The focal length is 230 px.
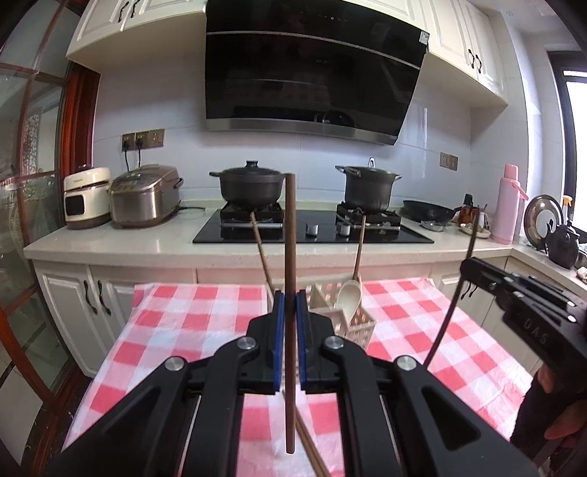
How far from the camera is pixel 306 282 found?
0.34m

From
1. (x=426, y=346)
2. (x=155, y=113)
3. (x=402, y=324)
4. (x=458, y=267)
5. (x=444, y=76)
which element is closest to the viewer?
(x=426, y=346)

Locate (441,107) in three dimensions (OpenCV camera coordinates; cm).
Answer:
(93.6, -82.7, 108.0)

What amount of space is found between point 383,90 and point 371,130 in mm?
209

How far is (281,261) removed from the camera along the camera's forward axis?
1.884 ft

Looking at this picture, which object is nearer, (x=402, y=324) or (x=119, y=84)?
(x=402, y=324)

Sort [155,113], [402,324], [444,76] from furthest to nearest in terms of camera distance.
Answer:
[444,76] > [155,113] > [402,324]

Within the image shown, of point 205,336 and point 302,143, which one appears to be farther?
point 302,143

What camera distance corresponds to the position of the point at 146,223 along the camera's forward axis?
28.05 inches

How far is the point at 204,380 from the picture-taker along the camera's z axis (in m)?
0.06

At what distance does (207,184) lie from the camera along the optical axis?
41.55 inches

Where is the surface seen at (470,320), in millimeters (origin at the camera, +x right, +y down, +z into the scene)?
(449, 207, 438)

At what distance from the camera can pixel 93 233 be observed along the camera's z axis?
24.71 inches

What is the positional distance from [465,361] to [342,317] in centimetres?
31.3

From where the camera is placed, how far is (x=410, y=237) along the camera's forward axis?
76.8cm

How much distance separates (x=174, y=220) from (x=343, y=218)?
0.67 m

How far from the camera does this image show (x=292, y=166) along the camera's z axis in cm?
109.5

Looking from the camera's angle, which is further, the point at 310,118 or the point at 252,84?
the point at 310,118

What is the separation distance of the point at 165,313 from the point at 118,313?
329mm

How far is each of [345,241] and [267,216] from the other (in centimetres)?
27.6

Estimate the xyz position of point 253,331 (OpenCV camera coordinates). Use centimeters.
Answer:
(-1.6, 3.7, 8.7)

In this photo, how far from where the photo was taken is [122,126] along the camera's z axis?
2.852 ft

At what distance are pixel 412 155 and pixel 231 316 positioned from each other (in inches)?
49.59
